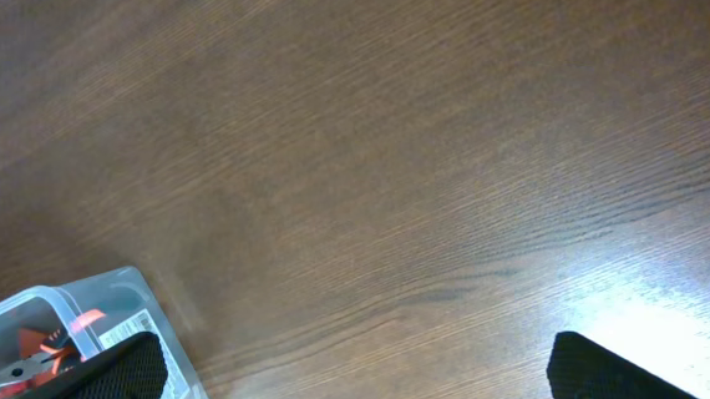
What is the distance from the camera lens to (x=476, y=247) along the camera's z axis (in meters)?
0.322

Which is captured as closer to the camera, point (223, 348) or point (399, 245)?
point (399, 245)

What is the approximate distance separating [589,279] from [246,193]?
0.285m

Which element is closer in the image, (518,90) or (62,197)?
(518,90)

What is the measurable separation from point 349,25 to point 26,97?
297mm

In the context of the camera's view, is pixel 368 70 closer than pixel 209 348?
Yes

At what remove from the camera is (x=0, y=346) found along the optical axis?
15.33 inches

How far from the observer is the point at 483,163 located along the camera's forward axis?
1.031 feet

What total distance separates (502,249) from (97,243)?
1.166ft

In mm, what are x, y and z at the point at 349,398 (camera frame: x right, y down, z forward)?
(-5, 174, 351)

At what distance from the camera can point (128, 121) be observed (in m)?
0.348

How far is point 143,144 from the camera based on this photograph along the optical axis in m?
0.349

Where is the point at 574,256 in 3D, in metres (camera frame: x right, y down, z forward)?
(0.171, 0.044, 0.313)

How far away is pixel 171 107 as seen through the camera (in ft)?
1.122

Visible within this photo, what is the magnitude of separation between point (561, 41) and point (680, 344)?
9.83 inches

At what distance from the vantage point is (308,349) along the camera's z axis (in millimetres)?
351

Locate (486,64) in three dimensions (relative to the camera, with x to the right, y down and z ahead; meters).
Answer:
(0.099, -0.102, 0.306)

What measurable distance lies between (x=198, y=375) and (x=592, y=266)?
35.1cm

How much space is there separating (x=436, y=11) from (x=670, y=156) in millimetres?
203

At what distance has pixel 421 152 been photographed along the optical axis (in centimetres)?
31.9

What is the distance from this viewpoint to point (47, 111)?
0.357 m
